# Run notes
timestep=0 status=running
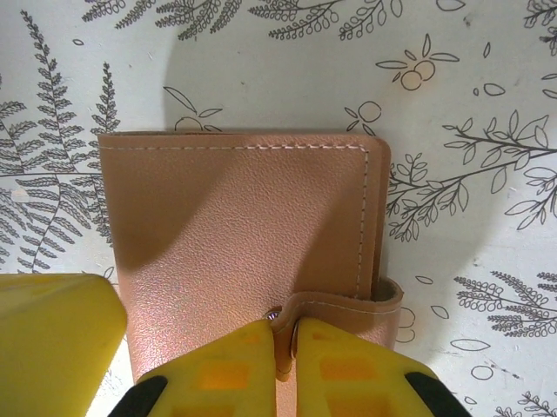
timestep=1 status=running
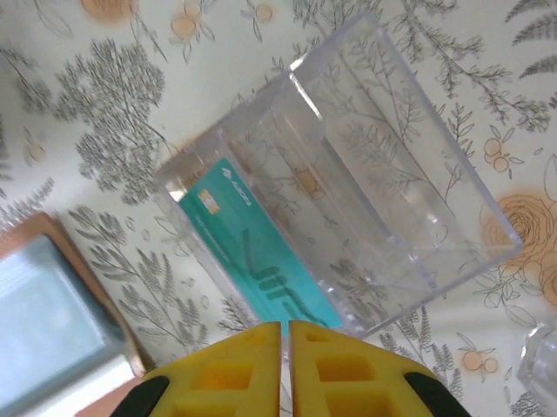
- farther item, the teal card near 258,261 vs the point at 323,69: the point at 323,69
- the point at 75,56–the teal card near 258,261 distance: 14.4 cm
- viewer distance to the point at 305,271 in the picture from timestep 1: 13.9 cm
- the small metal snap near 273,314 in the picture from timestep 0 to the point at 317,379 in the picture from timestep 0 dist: 3.3 cm
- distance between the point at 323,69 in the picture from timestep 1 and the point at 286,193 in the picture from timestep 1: 6.8 cm
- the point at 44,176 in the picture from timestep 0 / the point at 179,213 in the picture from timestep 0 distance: 6.0 cm
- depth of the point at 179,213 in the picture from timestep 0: 8.8 cm
